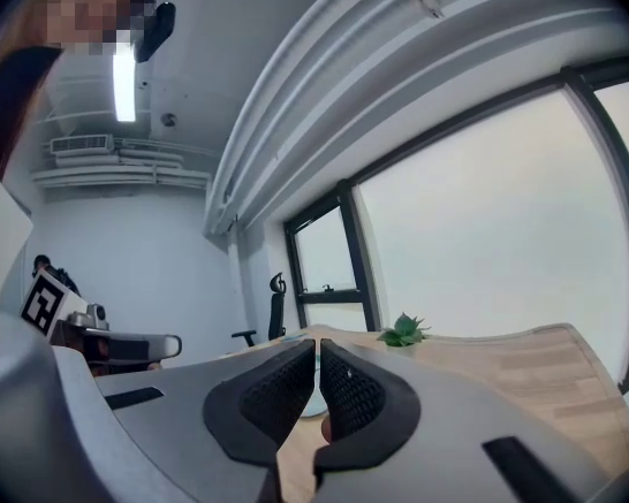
**Question:** Which is closest to the camera between point (230, 281) and point (408, 121)? Reply in plain English.
**Answer:** Out of point (230, 281) and point (408, 121), closest to the camera is point (408, 121).

**Question:** Has point (237, 230) got more than 3 m of space between it and the camera?
**Answer:** no

**Question:** Identify whichever of point (217, 141) and point (471, 203) lies farther from the camera. Reply in plain English.
**Answer:** Looking at point (217, 141) and point (471, 203), the one further back is point (217, 141).

**Question:** depth of point (199, 315)
Report lengths in m. Round it. Reply in plain English.
**Answer:** Point (199, 315) appears at a camera distance of 2.0 m.

**Question:** How far does the camera sit from point (399, 220)? Report lengths in m. Round it. Reply in plain English.
**Answer:** In camera coordinates, point (399, 220) has a depth of 1.1 m.

